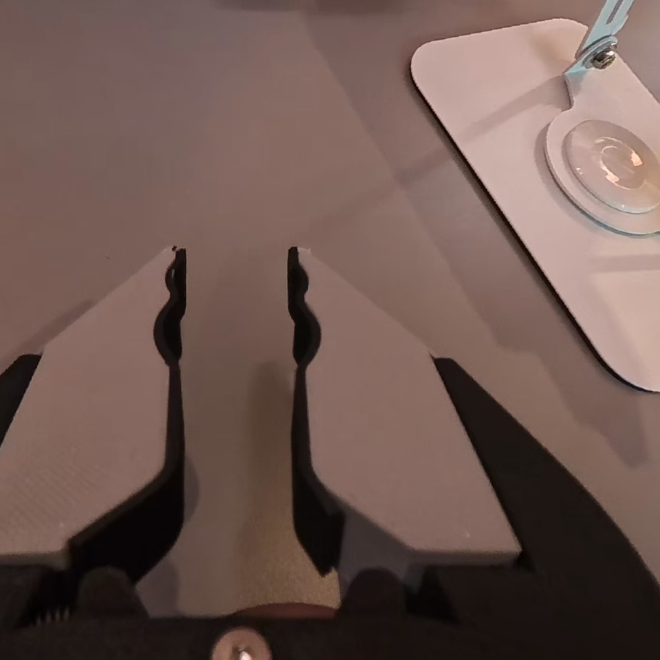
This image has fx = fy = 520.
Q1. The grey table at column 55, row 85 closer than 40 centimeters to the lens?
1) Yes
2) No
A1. 1) Yes

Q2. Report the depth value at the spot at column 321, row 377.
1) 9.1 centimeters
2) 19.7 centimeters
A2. 1) 9.1 centimeters

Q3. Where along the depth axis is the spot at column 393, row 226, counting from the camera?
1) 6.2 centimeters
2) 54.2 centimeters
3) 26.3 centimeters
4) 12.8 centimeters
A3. 3) 26.3 centimeters

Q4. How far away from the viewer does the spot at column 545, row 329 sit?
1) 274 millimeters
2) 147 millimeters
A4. 1) 274 millimeters

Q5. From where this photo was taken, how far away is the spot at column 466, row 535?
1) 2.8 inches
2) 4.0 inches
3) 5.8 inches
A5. 1) 2.8 inches

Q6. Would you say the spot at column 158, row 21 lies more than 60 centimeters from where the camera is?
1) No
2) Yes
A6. 1) No

